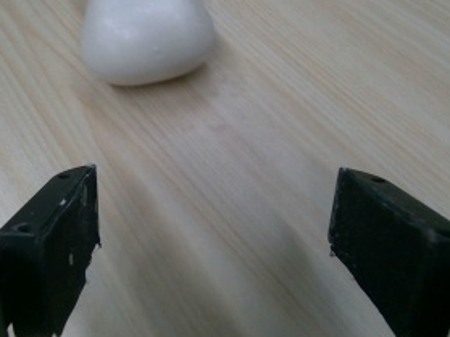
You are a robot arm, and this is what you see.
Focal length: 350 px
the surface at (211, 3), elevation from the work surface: 0.000 meters
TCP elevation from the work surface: 0.021 meters
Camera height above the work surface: 0.128 meters
